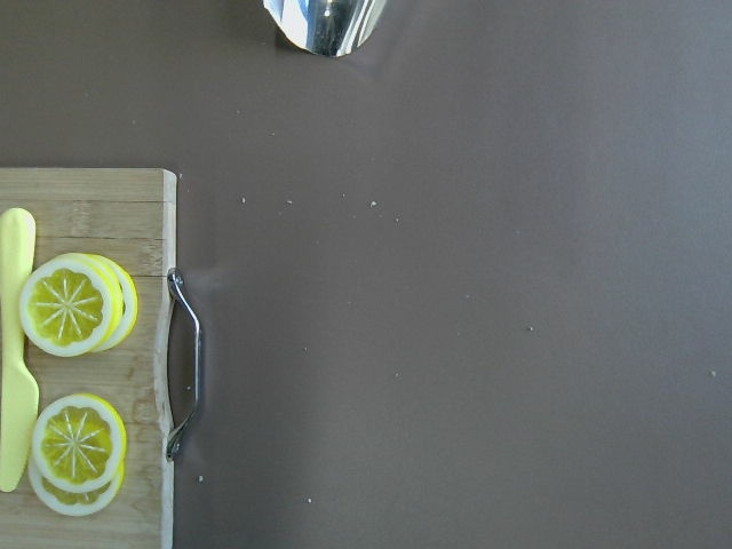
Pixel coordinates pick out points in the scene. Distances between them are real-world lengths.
(1) Can you measure the spot at pixel <187, 452> to the spot at pixel <566, 141>? Roughly is fine. Spell it out.
Solution: Three hundred three millimetres.
(2) Estimate the camera's range to the spot at pixel <470, 22>. Roughly is fine. Spell it out.
Solution: Three hundred twenty millimetres.
(3) How far from the camera would you say the spot at pixel <566, 141> is? Roughly is fine. Spell it out.
Solution: Three hundred eighteen millimetres.
(4) How far into the scene is the spot at pixel <187, 452>, counting from the camera? Roughly is fine. Spell it out.
Solution: Three hundred thirty-four millimetres.
(5) If I'm looking through this camera, how far away is the spot at pixel <423, 443>? Roughly is fine. Spell it out.
Solution: Three hundred twenty-five millimetres.
(6) Quick one: depth of the spot at pixel <506, 88>? Roughly is fine. Spell it out.
Solution: Three hundred nineteen millimetres.
(7) Could you tell me how far apart the spot at pixel <423, 443> and the spot at pixel <534, 533> really are? Roughly is fine. Spell it out.
Solution: Eighty-six millimetres.
